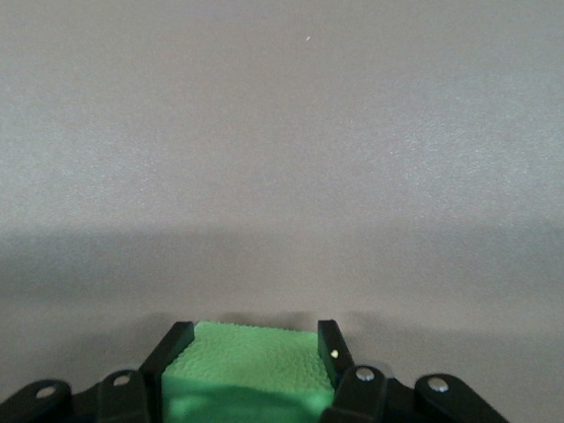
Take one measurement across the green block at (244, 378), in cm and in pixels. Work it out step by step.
Real size ≈ 5.2 cm
Edge pixels: (162, 378), (328, 378)
Apparent size = 328 - 162 = 166 px
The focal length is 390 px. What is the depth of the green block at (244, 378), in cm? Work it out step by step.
Distance from the camera = focal length * real size / apparent size = 390 * 5.2 / 166 = 12.2 cm
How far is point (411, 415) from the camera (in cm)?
10.3
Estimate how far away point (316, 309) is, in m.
0.176
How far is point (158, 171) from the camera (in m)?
0.182
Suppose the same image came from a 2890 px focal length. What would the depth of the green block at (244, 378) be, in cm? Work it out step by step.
Distance from the camera = focal length * real size / apparent size = 2890 * 5.2 / 166 = 90.5 cm
